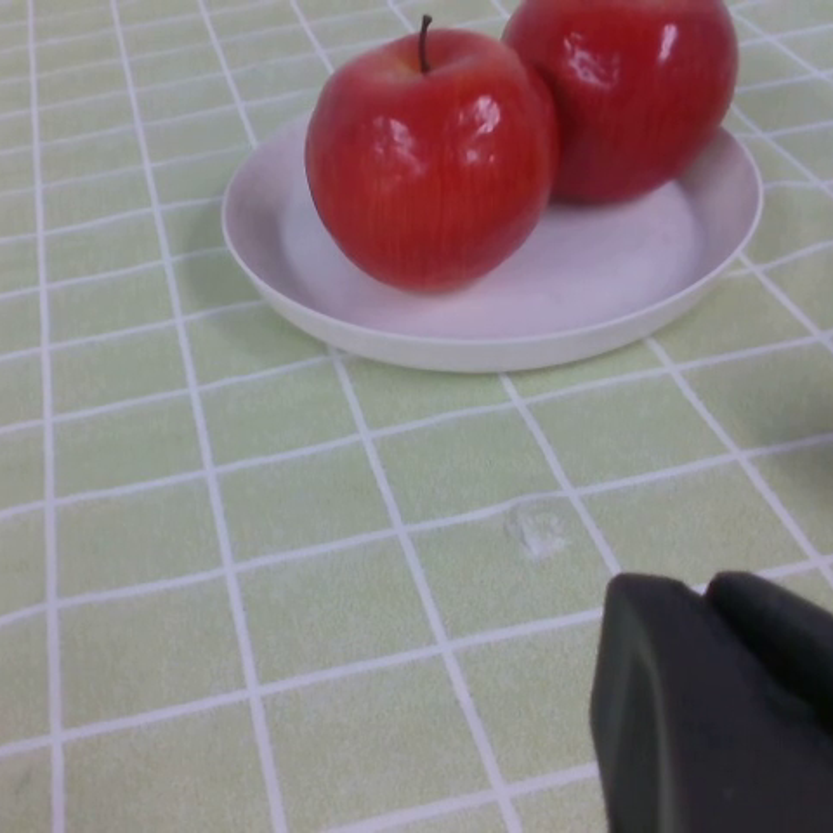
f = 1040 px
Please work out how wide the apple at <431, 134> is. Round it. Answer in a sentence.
The span of the apple at <431, 134> from edge to edge is 0.08 m.
